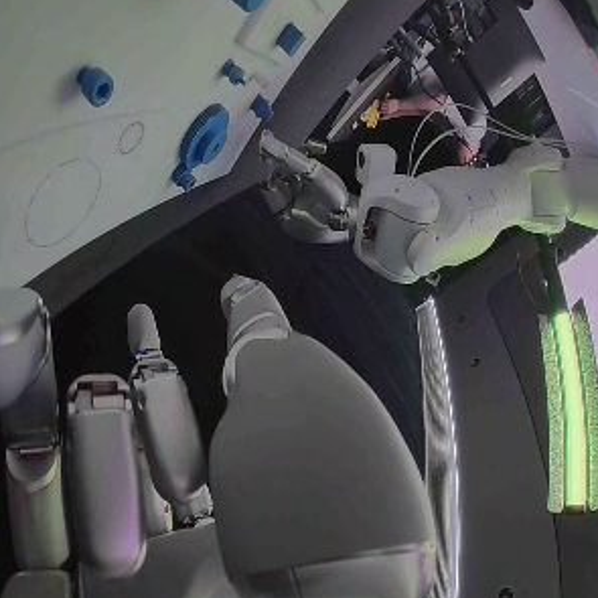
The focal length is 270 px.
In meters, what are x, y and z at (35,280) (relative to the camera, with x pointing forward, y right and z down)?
(0.151, -0.207, -0.024)

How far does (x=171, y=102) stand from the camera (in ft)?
0.586

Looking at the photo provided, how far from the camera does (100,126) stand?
12.8 cm

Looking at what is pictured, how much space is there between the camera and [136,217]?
267mm

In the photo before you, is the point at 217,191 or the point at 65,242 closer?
the point at 65,242

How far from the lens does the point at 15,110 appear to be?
0.064 m

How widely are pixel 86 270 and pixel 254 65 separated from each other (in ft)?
0.803

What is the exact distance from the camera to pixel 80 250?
198 millimetres

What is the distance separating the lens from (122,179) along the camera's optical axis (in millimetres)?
188

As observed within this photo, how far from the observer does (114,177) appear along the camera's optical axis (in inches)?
6.92

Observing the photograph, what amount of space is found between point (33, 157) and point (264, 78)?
255 mm

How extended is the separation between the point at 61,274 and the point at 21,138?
0.511 feet

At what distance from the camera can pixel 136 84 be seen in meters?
0.132

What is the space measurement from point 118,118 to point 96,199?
63 millimetres

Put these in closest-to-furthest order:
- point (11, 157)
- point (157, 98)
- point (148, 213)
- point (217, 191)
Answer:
1. point (11, 157)
2. point (157, 98)
3. point (148, 213)
4. point (217, 191)

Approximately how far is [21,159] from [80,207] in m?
0.077

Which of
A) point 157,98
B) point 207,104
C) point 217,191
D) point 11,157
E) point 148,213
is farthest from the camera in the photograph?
point 217,191

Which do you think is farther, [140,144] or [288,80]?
[288,80]

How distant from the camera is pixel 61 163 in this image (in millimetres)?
115

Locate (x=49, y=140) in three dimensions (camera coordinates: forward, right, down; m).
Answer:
(0.097, -0.123, -0.077)

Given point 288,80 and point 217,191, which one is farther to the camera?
point 217,191

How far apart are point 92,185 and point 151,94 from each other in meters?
0.068

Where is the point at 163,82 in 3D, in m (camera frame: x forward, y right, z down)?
(0.154, -0.082, -0.124)
